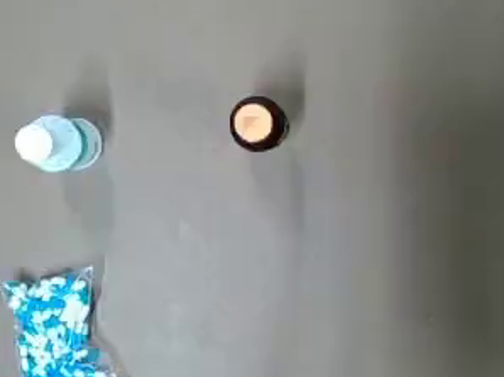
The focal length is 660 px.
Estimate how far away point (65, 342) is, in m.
0.607
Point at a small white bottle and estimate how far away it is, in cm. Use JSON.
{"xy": [58, 144], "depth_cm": 51.8}
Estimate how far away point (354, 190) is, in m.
0.598
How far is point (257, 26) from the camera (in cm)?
58.3
